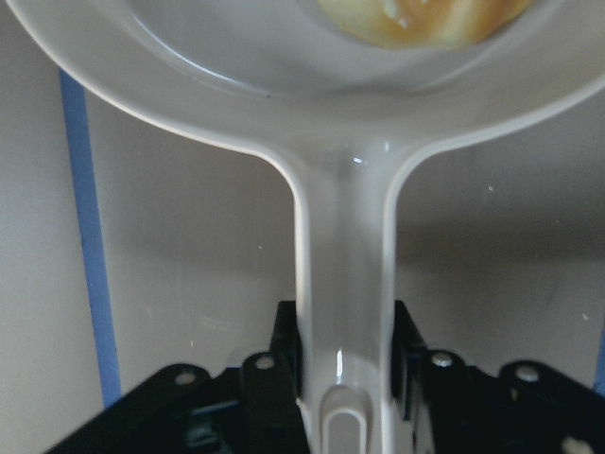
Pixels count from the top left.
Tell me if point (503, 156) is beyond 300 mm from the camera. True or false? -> False.
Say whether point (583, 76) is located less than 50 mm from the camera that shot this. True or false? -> False.
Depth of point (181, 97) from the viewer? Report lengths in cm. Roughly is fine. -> 16 cm.
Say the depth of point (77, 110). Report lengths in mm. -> 185 mm.
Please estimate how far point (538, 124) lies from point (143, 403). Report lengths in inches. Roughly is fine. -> 7 in.
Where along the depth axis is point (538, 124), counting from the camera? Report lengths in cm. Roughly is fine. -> 18 cm.
